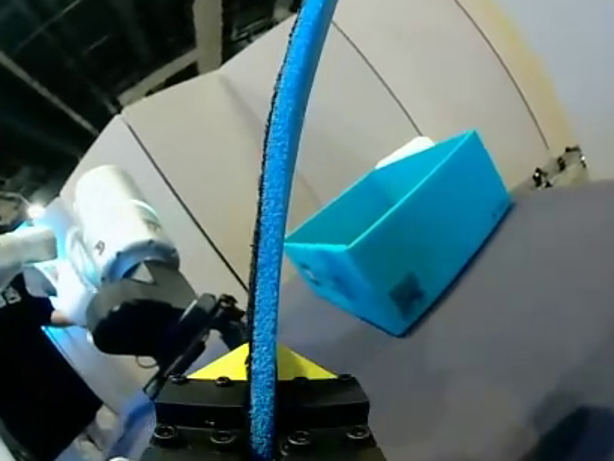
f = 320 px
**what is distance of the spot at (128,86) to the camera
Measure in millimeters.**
Roughly 4747 millimeters.

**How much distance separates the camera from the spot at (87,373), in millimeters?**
1511 millimeters or so.

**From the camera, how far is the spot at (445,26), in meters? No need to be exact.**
It's roughly 1.60 meters from the lens.

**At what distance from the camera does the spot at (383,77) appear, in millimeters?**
It's about 1813 millimeters away.

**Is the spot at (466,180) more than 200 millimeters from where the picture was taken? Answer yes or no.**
Yes

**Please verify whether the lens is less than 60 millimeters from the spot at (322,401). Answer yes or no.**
No

